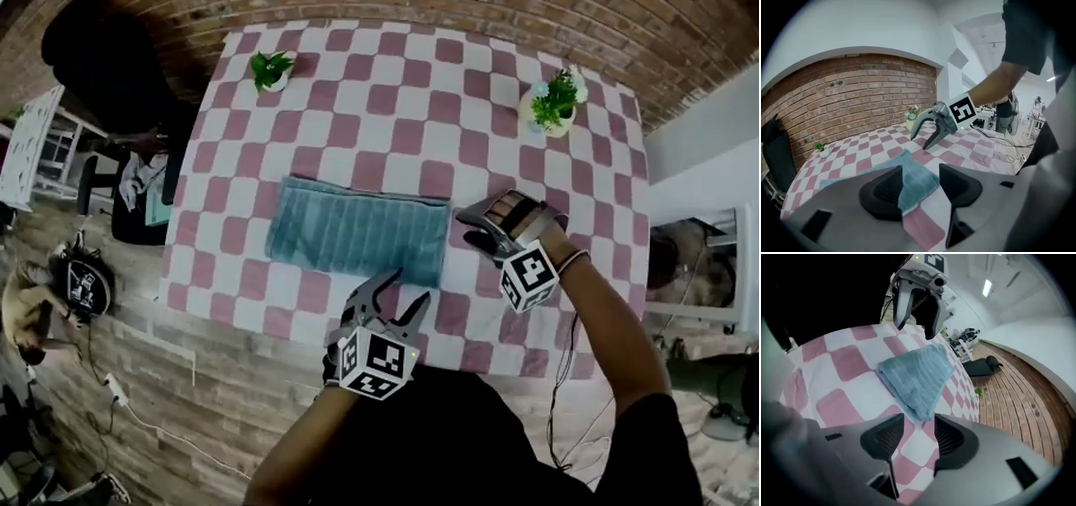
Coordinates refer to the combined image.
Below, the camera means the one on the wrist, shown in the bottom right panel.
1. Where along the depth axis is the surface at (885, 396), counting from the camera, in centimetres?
About 14 centimetres from the camera.
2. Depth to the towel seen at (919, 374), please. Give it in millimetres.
Looks like 209 millimetres.
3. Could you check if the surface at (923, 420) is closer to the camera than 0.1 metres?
no
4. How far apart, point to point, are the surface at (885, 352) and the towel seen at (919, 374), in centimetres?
11 centimetres or so.
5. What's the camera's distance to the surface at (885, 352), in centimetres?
Depth: 18 centimetres.
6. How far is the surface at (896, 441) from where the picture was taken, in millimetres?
It's about 89 millimetres away.
